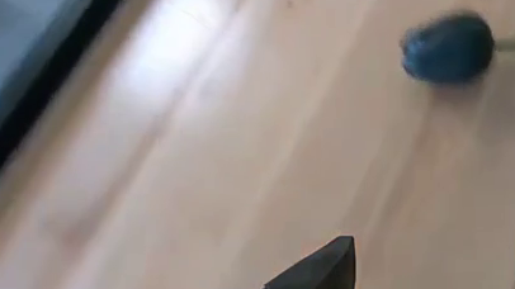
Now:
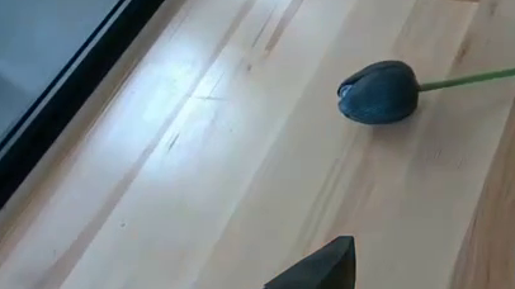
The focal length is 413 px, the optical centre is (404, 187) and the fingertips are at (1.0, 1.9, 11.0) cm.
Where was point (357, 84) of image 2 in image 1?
[428, 41]
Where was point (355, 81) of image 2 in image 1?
[426, 37]
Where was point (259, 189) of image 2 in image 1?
[307, 148]
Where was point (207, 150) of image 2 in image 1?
[245, 99]
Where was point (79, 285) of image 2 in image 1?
[116, 239]
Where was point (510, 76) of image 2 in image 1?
out of view
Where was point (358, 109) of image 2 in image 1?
[427, 69]
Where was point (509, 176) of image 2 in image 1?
out of view
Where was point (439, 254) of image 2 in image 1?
[509, 234]
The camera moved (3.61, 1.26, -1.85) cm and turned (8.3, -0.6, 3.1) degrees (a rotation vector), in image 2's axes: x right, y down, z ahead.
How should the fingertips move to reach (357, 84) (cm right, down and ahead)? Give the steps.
In image 1: (428, 41)
Lens distortion: small
Corrected for the turn = (428, 41) rotated by (-8.3, 0.6, -3.1) degrees = (425, 104)
Disparity in x = 425 − 357 = 68 px
Pixels from centre = 425 − 404 = 21 px
Depth = (focal length × move right − pixels from centre × move ahead) ÷ disparity = (413 × 3.61 − 21 × (-1.85)) ÷ 68 = (1490.93 − (-38.85)) ÷ 68 = 1529.78 ÷ 68 = 22.5 cm
Right of the camera = (x − centre x) × depth ÷ focal length = (357 − 404) × 22.5 ÷ 413 = -2.6 cm
Down from the camera = (y − centre y) × depth ÷ focal length = (84 − 187) × 22.5 ÷ 413 = -5.6 cm
From the fingertips = (right, down, depth) − fingertips = (-2.6, -5.6, 22.5) − (1.0, 1.9, 11.0) = (-3.6, -7.5, 11.5) cm
Would the fingertips close on that exact spot? no
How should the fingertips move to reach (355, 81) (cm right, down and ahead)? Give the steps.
In image 1: (426, 37)
Lens distortion: small
Corrected for the turn = (426, 37) rotated by (-8.3, 0.6, -3.1) degrees = (423, 101)
Disparity in x = 423 − 355 = 68 px
Pixels from centre = 423 − 404 = 19 px
Depth = (focal length × move right − pixels from centre × move ahead) ÷ disparity = (413 × 3.61 − 19 × (-1.85)) ÷ 68 = (1490.93 − (-35.15)) ÷ 68 = 1526.08 ÷ 68 = 22.4 cm
Right of the camera = (x − centre x) × depth ÷ focal length = (355 − 404) × 22.4 ÷ 413 = -2.7 cm
Down from the camera = (y − centre y) × depth ÷ focal length = (81 − 187) × 22.4 ÷ 413 = -5.7 cm
From the fingertips = (right, down, depth) − fingertips = (-2.7, -5.7, 22.4) − (1.0, 1.9, 11.0) = (-3.7, -7.6, 11.4) cm
Would the fingertips close on that exact spot? no
